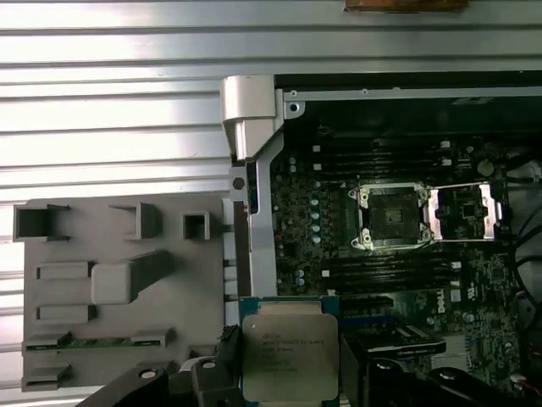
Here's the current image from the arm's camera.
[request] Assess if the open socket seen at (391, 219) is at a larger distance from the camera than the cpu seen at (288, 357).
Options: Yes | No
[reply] Yes
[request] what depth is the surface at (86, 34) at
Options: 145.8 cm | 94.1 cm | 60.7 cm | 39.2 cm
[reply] 39.2 cm
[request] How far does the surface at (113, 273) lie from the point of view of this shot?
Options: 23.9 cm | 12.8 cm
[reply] 23.9 cm
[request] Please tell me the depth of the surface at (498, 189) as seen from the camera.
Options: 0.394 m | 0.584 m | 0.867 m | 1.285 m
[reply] 0.394 m
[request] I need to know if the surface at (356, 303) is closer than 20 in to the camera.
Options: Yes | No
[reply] Yes
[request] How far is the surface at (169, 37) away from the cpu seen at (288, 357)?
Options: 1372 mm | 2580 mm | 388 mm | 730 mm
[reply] 388 mm
